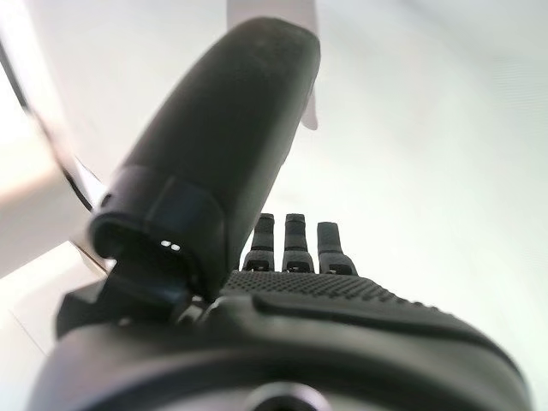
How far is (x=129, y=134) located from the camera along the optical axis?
1.859 ft

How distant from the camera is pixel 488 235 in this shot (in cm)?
25.9

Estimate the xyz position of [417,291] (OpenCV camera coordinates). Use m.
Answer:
(0.205, 0.110, 0.326)

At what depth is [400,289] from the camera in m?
0.340

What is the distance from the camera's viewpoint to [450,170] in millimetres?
257

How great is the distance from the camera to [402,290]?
13.32 inches

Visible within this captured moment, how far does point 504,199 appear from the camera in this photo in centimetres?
24.4

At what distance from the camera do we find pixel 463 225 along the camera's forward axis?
0.875 ft

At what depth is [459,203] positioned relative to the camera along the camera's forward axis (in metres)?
0.262

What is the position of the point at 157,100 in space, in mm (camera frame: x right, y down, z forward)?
(-170, -183, 461)

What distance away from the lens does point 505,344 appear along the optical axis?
29.6cm
